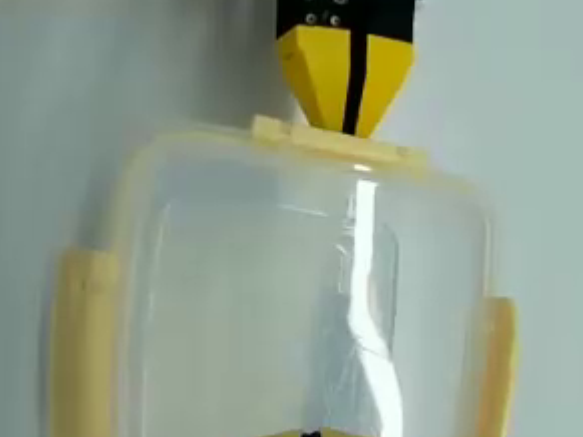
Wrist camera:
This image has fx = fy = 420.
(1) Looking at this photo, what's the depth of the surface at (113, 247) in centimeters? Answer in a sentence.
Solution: Its depth is about 19 cm.
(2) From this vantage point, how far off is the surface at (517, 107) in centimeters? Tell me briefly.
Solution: Approximately 27 cm.
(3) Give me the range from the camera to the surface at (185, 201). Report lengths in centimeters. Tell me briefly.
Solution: 20 cm from the camera.
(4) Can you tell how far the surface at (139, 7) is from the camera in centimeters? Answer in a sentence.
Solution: I'd estimate 21 cm.
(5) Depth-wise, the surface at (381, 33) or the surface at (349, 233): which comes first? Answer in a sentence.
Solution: The surface at (381, 33) is closer to the camera.
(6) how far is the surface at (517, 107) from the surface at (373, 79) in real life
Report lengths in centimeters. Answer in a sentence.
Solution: I get 18 cm.
